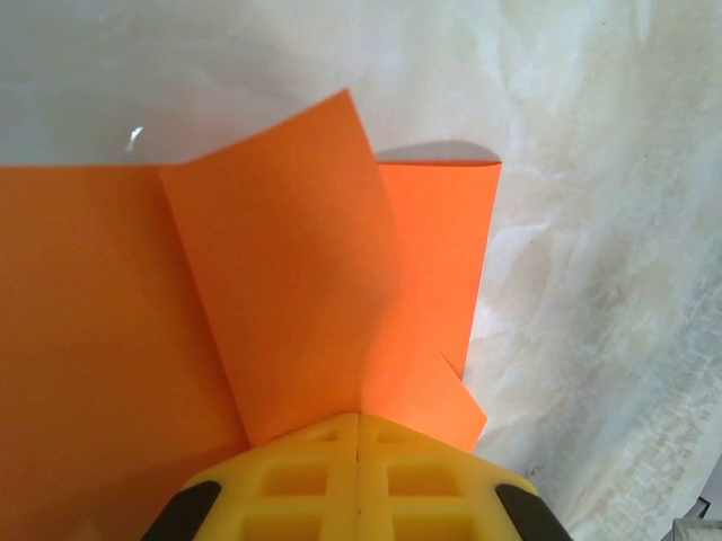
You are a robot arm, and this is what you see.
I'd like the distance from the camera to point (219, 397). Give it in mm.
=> About 70 millimeters.
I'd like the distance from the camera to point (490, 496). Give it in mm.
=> About 61 millimeters.
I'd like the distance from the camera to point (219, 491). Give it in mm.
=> About 62 millimeters.
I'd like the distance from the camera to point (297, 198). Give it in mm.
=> About 65 millimeters.
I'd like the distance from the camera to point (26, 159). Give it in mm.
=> About 47 millimeters.
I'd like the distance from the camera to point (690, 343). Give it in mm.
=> About 234 millimeters.
